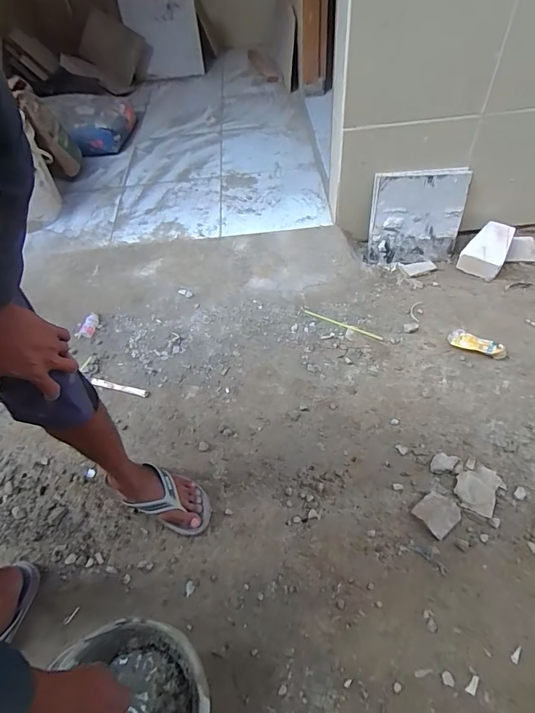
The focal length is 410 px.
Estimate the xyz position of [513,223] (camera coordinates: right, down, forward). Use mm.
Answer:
(821, -445, 1376)

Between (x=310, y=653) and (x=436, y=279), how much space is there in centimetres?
110.6

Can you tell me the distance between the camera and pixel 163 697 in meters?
0.671

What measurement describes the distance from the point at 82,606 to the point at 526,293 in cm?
144.8

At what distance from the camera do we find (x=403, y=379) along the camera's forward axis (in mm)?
1146

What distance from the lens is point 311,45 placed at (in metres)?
2.130

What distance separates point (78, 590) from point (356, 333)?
37.28 inches

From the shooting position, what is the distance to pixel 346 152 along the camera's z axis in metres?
1.224

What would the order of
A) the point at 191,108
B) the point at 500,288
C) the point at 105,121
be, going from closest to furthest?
the point at 500,288
the point at 105,121
the point at 191,108

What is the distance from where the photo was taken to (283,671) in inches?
29.43

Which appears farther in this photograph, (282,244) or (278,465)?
(282,244)

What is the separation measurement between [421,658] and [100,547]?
2.205 feet

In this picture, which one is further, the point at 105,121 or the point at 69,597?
the point at 105,121

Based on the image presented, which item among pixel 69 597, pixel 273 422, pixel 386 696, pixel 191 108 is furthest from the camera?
pixel 191 108

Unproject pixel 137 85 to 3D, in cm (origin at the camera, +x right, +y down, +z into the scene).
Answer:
(-69.5, -144.8, 220.6)

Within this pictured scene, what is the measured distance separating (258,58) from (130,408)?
2.108m

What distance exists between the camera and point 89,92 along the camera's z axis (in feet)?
6.337

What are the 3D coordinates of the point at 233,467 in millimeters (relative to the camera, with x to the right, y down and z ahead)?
(-83, 272, 1009)

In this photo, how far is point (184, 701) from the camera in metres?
0.661

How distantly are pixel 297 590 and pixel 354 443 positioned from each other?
36.1 centimetres

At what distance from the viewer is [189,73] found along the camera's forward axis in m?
2.213

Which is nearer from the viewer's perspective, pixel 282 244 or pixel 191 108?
pixel 282 244

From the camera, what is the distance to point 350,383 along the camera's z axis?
1153 mm
